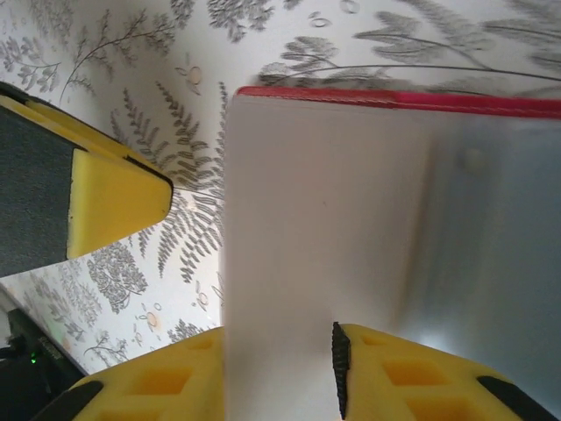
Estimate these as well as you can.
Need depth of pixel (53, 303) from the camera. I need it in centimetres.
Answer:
31.0 centimetres
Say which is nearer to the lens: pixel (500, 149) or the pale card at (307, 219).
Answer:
Pixel (500, 149)
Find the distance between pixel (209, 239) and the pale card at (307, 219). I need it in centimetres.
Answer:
6.0 centimetres
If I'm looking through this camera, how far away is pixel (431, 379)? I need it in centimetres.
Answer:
6.9 centimetres
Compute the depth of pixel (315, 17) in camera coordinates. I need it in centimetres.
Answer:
10.8 centimetres
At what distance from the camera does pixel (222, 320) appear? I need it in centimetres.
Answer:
16.6 centimetres
